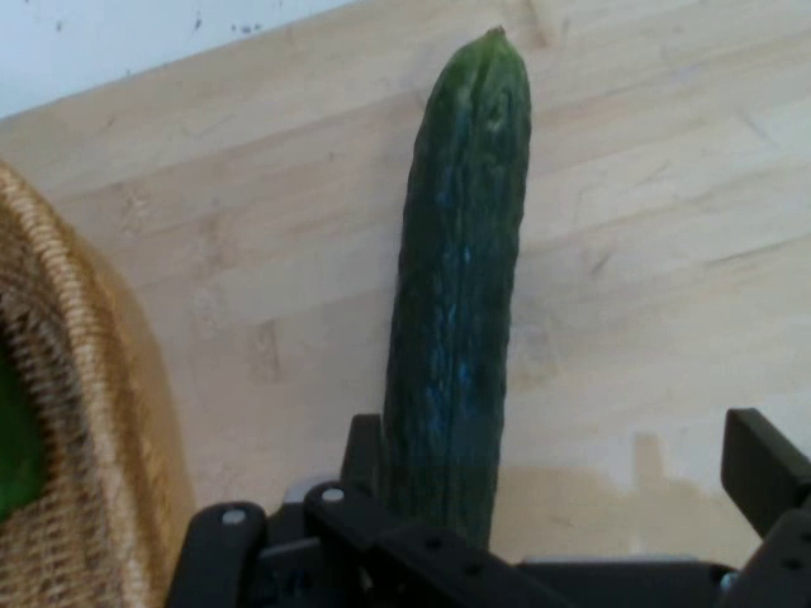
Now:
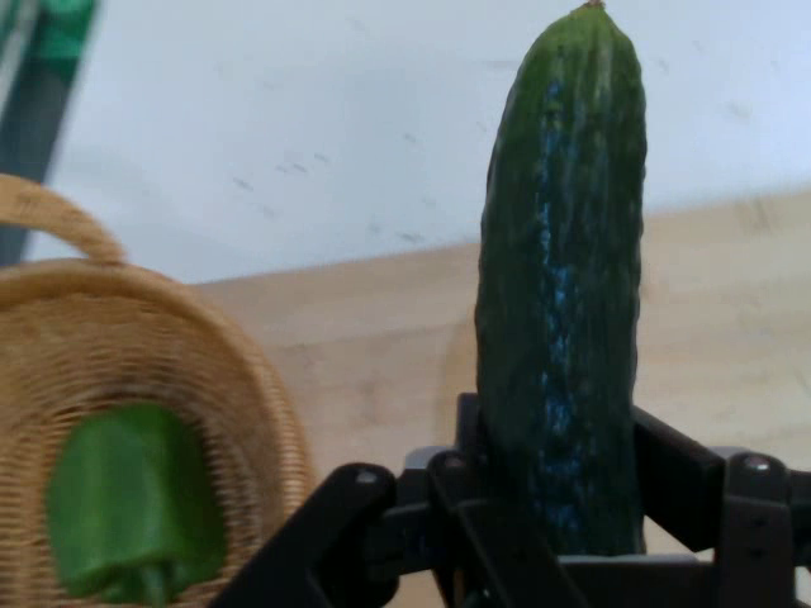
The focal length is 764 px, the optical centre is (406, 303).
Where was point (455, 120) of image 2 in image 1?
out of view
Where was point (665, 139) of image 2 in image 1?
out of view
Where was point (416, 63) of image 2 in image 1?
out of view
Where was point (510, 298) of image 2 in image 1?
moved
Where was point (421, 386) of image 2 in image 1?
[278, 212]
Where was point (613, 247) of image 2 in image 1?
moved
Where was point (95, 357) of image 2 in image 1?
out of view
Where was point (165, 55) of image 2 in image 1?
out of view
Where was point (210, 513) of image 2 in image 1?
[14, 413]
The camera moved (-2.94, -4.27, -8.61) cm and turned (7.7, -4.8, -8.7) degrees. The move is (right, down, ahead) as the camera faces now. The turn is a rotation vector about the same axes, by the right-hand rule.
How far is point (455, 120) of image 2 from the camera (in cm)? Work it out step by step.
Match in image 1: out of view, so can't triangulate
Depth by eye ≈ 45.1 cm
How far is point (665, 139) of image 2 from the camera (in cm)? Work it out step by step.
Match in image 1: out of view, so can't triangulate
Depth by eye ≈ 41.3 cm
